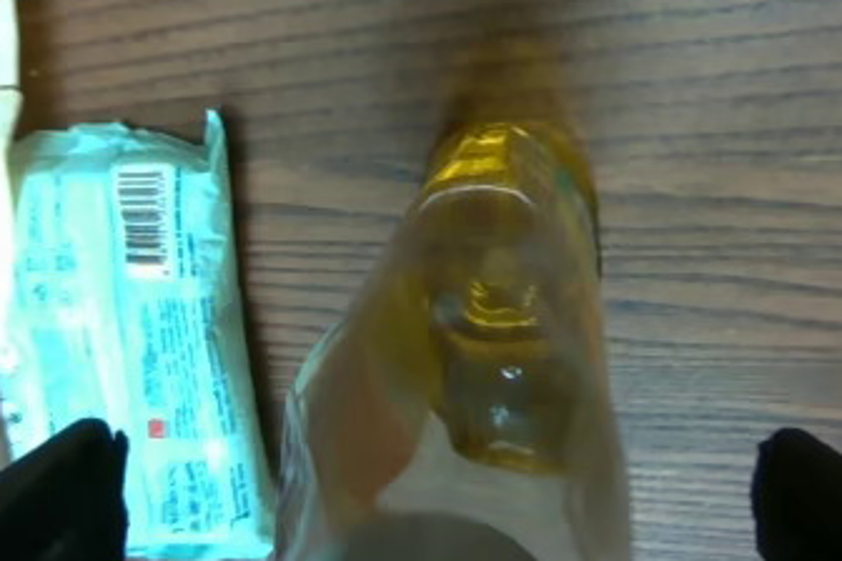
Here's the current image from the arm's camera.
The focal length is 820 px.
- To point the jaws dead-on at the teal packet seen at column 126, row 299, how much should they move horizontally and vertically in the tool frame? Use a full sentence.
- The in-plane displacement from the gripper axis to the teal packet seen at column 126, row 299 amounts to 3.5 inches to the left and 1.9 inches down.
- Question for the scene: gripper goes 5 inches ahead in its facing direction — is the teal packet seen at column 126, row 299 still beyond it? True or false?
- False
